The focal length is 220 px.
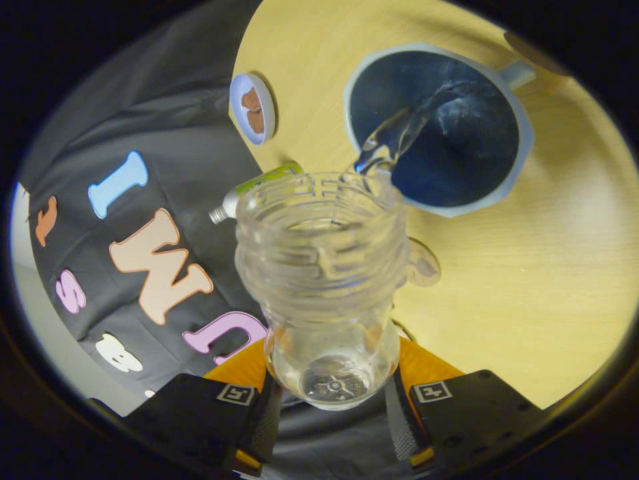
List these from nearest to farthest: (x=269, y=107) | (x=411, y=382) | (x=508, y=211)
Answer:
(x=411, y=382) < (x=508, y=211) < (x=269, y=107)

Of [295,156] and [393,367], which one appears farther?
[295,156]

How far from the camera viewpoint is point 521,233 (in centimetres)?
13.2

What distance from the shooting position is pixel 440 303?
30.3 centimetres

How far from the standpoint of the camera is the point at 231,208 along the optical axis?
33.1 cm

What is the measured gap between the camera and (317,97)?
0.24 m

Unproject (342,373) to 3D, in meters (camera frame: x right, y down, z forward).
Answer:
(0.009, 0.070, 0.081)

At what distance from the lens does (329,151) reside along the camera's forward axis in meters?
0.31

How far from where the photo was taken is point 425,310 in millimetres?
353

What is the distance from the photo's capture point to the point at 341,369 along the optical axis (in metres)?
0.08

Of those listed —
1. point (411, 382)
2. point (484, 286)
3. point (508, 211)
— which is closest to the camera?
point (411, 382)

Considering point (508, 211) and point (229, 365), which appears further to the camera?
point (508, 211)

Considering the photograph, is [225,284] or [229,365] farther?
[225,284]

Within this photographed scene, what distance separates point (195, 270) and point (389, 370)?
0.69m

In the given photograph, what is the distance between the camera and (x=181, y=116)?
55.1 centimetres

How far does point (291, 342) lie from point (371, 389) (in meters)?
0.05

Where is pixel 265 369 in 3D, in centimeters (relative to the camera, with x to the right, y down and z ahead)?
(-2.9, 7.4, 9.0)

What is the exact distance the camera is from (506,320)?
18.6 cm

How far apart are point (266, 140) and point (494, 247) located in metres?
0.44

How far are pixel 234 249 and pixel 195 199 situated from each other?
235mm

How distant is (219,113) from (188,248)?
1.842 ft

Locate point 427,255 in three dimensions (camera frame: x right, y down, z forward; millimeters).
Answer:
(144, 22, 265)

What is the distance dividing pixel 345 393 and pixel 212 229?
678mm
